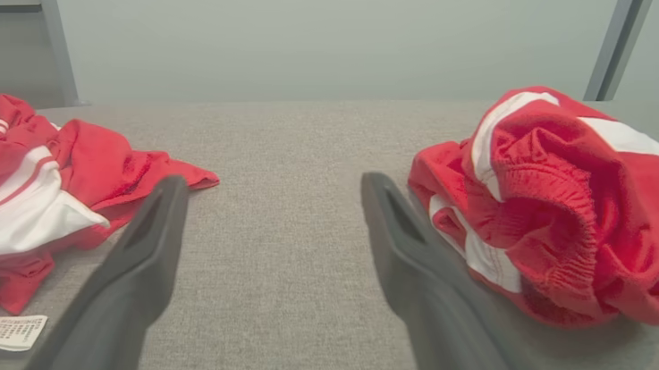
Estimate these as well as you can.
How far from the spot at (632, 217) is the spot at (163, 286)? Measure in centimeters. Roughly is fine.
Best guess: 19 centimeters.

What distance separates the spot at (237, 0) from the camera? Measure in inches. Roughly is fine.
Its depth is about 27 inches.

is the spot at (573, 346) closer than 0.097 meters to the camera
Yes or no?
no

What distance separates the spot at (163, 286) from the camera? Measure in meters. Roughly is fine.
That's 0.08 meters.

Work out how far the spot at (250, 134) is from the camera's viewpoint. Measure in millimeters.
About 400 millimeters.

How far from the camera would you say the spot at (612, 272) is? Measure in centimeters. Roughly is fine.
It's about 19 centimeters away.

